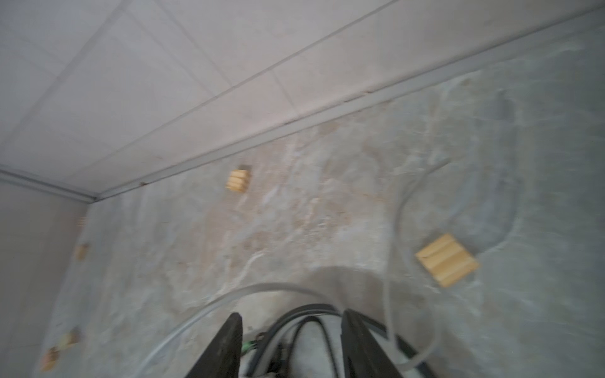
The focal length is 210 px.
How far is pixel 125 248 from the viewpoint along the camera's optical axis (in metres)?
0.46

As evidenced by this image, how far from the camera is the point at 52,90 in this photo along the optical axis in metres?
0.31

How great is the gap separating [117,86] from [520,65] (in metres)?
0.47

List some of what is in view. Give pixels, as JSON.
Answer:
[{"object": "grey cable", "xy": [278, 288]}]

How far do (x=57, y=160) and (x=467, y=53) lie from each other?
779 mm

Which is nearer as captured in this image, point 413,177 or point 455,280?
point 455,280

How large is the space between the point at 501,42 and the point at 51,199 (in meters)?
0.99

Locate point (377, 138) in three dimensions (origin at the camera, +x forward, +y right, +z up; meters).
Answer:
(0.244, 0.099, 0.069)

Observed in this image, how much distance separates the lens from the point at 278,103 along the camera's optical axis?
0.32m

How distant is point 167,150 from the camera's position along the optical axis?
439 millimetres

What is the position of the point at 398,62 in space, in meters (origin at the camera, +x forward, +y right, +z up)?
(0.251, 0.126, 0.156)

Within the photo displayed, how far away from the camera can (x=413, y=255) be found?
0.19m

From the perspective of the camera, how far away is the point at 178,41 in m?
0.24

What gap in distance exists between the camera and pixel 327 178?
0.26 m

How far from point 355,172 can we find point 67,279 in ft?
2.53

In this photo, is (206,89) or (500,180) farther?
(206,89)

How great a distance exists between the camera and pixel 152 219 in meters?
0.44

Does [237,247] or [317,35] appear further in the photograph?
[237,247]
